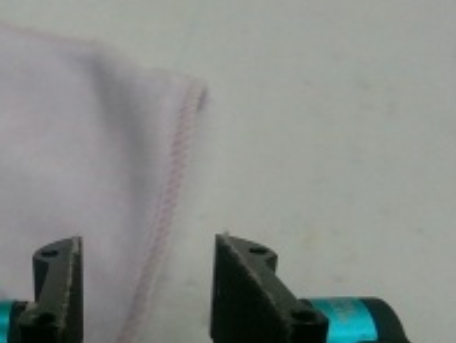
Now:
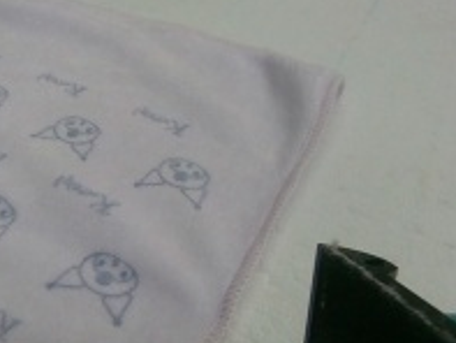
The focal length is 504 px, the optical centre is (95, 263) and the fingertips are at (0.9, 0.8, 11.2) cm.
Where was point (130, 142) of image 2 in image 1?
out of view
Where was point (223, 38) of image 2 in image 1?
[34, 31]
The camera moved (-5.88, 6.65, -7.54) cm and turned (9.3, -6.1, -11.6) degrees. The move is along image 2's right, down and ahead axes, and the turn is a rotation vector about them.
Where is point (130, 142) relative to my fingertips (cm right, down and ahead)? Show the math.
Same point in image 1: out of view, so can't triangulate
Estimated depth ≈ 21.9 cm
Right of the camera = (x - centre x) · depth / focal length = (130 - 95) · 21.9 / 504 = 1.5 cm
Down from the camera = (y - centre y) · depth / focal length = (142 - 263) · 21.9 / 504 = -5.3 cm
Offset = (right, down, depth) - fingertips = (1.5, -5.3, 21.9) - (0.9, 0.8, 11.2) = (0.6, -6.1, 10.7) cm
Between the fingers? no
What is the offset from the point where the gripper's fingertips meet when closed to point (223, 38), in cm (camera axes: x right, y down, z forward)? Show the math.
Same point in image 1: (34, 31)
Lens distortion: small
With the camera's turn undone = (34, 31) rotated by (-9.3, 6.1, 11.6) degrees = (127, 122)
Disparity in x = 127 - 223 = -96 px
Pixels from centre = 127 - 95 = 32 px
Depth = (focal length · move right - pixels from centre · move ahead) / disparity = (504 · (-5.88) - 32 · (-7.54)) / (-96) = (-2963.52 - (-241.28)) / (-96) = -2722.24 / (-96) = 28.4 cm
Right of the camera = (x - centre x) · depth / focal length = (223 - 95) · 28.4 / 504 = 7.2 cm
Down from the camera = (y - centre y) · depth / focal length = (38 - 263) · 28.4 / 504 = -12.7 cm
Offset = (right, down, depth) - fingertips = (7.2, -12.7, 28.4) - (0.9, 0.8, 11.2) = (6.3, -13.5, 17.2) cm
Between the fingers? no
